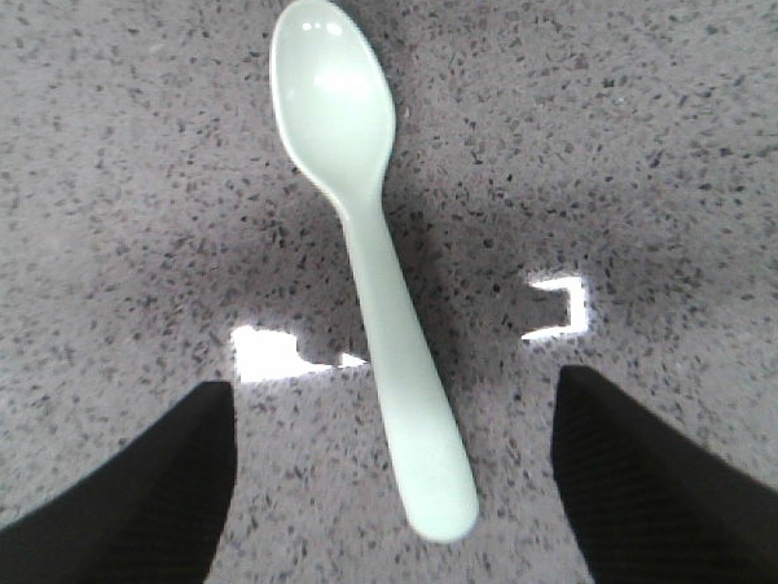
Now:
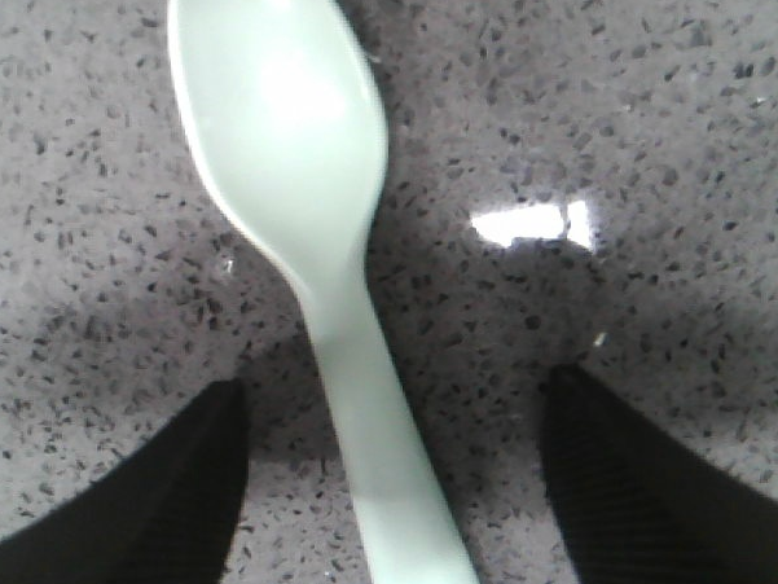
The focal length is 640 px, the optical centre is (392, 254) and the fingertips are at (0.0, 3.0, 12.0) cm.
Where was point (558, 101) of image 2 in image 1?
[498, 101]
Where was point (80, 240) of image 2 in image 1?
[201, 187]
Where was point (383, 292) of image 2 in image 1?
[392, 221]
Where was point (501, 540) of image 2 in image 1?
[471, 400]
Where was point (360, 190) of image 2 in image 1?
[378, 144]
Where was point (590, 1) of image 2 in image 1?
[515, 43]
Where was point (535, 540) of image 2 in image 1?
[494, 400]
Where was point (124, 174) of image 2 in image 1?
[232, 145]
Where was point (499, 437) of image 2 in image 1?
[468, 322]
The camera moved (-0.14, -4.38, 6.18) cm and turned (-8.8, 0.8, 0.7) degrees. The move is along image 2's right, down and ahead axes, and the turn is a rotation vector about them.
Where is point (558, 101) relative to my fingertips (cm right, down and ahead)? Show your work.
Match in image 1: (498, 101)
Lens distortion: small
Corrected for the turn = (498, 101) rotated by (8.8, -0.8, -0.7) degrees = (491, -9)
Shift in y = -9 - 101 = -110 px
Pixels from centre = -9 - 254 = -263 px
Depth = (focal length · move down - pixels from centre · move ahead) / shift = (640 · (-4.38) - (-263) · 6.18) / (-110) = (-2803.2 - (-1625.34)) / (-110) = -1177.86 / (-110) = 10.7 cm
Right of the camera = (x - centre x) · depth / focal length = (558 - 392) · 10.7 / 640 = 2.8 cm
Down from the camera = (y - centre y) · depth / focal length = (101 - 254) · 10.7 / 640 = -2.6 cm
Offset = (right, down, depth) - fingertips = (2.8, -2.6, 10.7) - (0.0, 3.0, 12.0) = (2.8, -5.6, -1.3) cm
If I closed now, would that point be between the fingertips? no
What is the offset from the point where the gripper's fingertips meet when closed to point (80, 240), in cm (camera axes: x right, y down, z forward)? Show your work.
Match in image 1: (201, 187)
Lens distortion: small
Corrected for the turn = (201, 187) rotated by (8.8, -0.8, -0.7) degrees = (184, 87)
Shift in y = 87 - 240 = -153 px
Pixels from centre = 87 - 254 = -167 px
Depth = (focal length · move down - pixels from centre · move ahead) / shift = (640 · (-4.38) - (-167) · 6.18) / (-153) = (-2803.2 - (-1032.06)) / (-153) = -1771.14 / (-153) = 11.6 cm
Right of the camera = (x - centre x) · depth / focal length = (80 - 392) · 11.6 / 640 = -5.7 cm
Down from the camera = (y - centre y) · depth / focal length = (240 - 254) · 11.6 / 640 = -0.3 cm
Offset = (right, down, depth) - fingertips = (-5.7, -0.3, 11.6) - (0.0, 3.0, 12.0) = (-5.7, -3.3, -0.4) cm
If I closed now, would that point be between the fingertips? no
